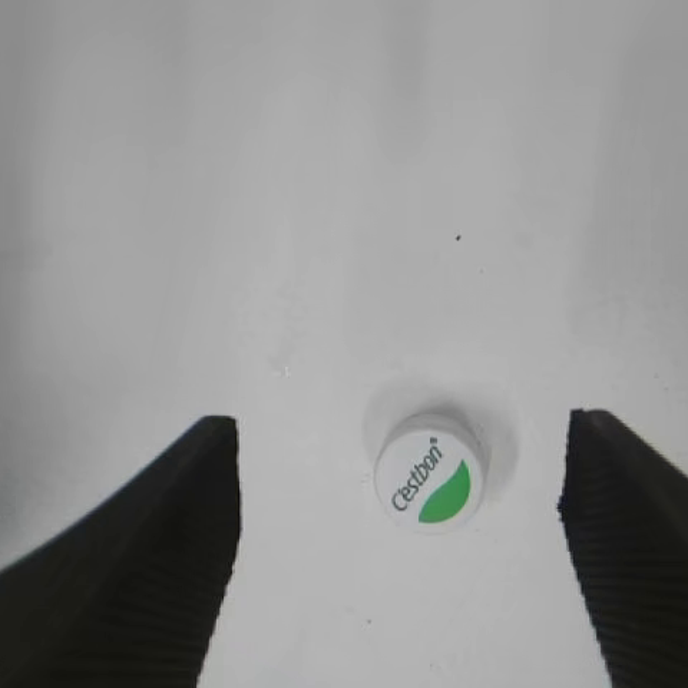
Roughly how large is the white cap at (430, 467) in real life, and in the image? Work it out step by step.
Physical size ≈ 3.5 cm
Edges: (430, 414), (430, 532)
Apparent size = 532 − 414 = 118 px
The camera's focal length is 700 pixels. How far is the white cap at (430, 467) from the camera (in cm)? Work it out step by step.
Depth = focal length × physical size / apparent size = 700 × 3.5 / 118 = 20.8 cm
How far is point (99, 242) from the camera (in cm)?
22.3
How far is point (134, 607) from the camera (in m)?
0.078
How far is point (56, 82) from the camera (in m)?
0.212
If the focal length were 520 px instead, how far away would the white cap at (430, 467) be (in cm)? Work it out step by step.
Depth = focal length × physical size / apparent size = 520 × 3.5 / 118 = 15.4 cm
